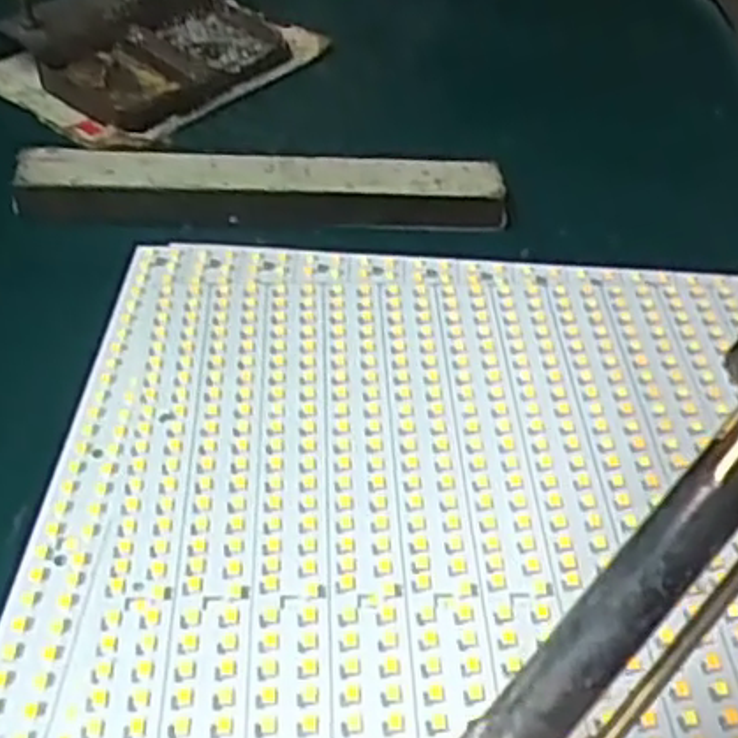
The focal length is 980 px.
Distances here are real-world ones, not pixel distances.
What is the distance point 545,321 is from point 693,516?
146mm

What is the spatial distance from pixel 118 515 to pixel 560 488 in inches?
4.52

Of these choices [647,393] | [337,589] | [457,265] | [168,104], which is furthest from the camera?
[168,104]

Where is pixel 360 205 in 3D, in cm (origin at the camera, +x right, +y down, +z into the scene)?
(-0.4, -6.7, 40.2)

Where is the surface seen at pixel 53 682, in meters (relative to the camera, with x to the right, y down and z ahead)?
(-0.069, 0.069, 0.216)

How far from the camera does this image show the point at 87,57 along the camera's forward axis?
482mm

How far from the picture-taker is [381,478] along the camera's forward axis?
10.27 inches

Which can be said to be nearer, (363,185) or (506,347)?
(506,347)

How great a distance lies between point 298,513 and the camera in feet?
0.824

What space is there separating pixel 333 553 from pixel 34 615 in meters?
0.072

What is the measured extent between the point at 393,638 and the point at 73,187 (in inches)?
9.76

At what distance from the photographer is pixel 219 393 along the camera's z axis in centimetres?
28.1

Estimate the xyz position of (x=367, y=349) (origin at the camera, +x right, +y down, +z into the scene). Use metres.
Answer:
(-0.001, -0.006, 0.298)

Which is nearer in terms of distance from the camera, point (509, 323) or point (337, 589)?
point (337, 589)

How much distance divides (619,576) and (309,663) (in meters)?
0.083

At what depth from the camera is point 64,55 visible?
475mm

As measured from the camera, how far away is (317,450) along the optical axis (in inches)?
10.53

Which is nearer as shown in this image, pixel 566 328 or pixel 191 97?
pixel 566 328

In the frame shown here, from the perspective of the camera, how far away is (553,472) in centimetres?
26.5

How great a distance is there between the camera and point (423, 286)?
12.65 inches

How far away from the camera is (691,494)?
6.70 inches

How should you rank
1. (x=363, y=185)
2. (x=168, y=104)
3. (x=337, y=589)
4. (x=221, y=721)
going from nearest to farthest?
(x=221, y=721)
(x=337, y=589)
(x=363, y=185)
(x=168, y=104)

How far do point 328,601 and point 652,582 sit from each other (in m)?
0.090
